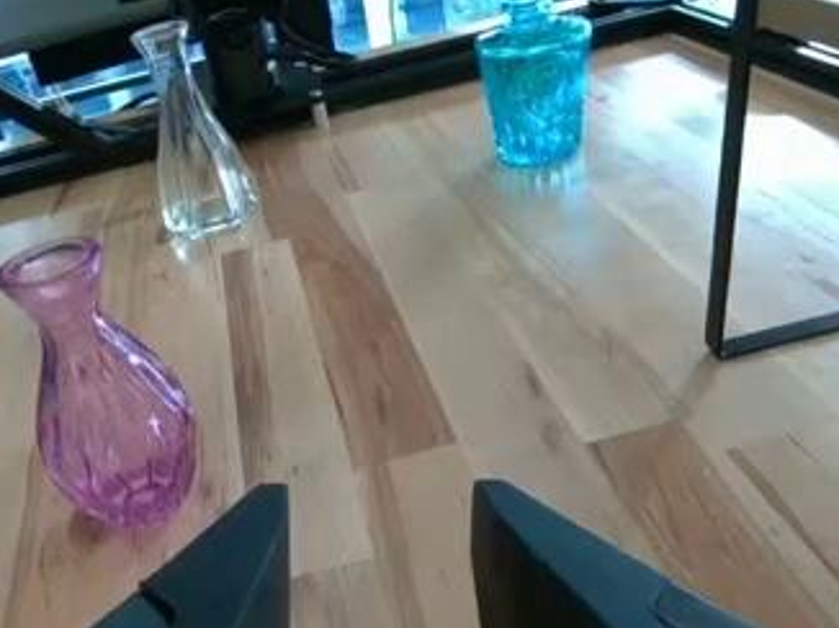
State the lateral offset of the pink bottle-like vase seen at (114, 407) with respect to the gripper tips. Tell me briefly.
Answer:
It's 8.0 cm left.
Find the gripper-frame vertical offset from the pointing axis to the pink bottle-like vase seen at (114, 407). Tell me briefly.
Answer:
Go 6.3 cm down.
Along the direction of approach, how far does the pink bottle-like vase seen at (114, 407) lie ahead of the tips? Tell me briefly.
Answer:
18.5 cm or so.
